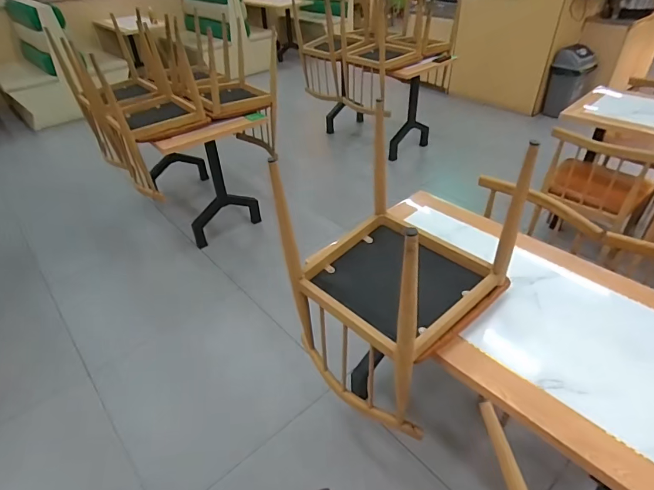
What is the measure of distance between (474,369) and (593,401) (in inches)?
10.37

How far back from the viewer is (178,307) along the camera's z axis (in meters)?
1.901

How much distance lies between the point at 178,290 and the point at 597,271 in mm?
1678

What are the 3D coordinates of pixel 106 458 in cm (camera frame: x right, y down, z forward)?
(-90.6, 88.0, 165.2)

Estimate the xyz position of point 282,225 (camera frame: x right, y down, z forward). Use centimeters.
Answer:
(-10.6, -4.7, 96.0)

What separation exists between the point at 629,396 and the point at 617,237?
579 mm

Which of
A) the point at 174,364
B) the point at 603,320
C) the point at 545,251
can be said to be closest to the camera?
the point at 603,320

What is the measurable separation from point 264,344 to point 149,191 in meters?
0.966

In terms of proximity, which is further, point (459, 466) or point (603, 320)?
point (459, 466)

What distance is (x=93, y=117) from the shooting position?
7.227 ft

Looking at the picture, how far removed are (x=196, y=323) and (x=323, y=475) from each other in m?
0.882

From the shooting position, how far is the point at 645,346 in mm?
893

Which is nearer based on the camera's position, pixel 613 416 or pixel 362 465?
pixel 613 416

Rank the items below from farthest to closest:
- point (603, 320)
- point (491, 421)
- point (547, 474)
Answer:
point (547, 474)
point (603, 320)
point (491, 421)

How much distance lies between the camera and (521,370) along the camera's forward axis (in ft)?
3.167

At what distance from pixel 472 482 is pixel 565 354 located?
2.224 ft

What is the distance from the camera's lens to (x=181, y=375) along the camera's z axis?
68.14 inches

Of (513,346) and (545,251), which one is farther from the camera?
(545,251)

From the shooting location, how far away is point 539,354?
38.28 inches

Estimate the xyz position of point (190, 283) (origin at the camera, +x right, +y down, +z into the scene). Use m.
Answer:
(-0.662, 0.186, 1.948)

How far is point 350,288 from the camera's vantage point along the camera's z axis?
1.157 metres

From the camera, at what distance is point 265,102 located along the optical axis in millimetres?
2298

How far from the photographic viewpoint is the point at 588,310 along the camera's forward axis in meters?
0.992
